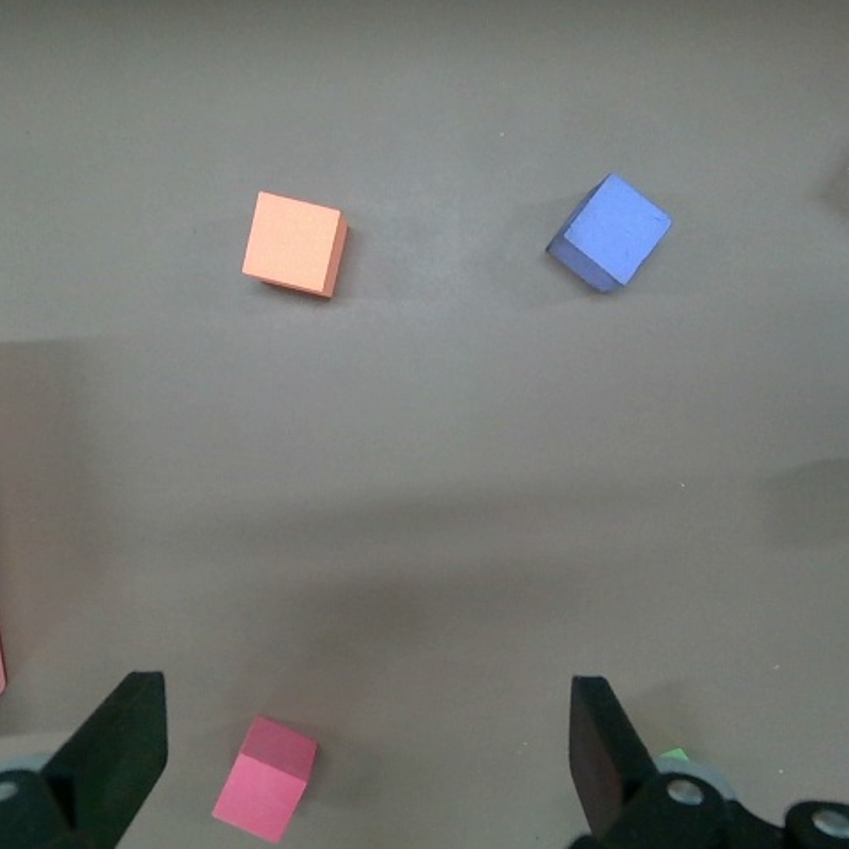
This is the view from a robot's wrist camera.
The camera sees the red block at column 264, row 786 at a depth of 540 millimeters.
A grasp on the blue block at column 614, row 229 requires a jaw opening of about 62 millimeters.
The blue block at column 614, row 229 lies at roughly 497 millimeters from the camera.
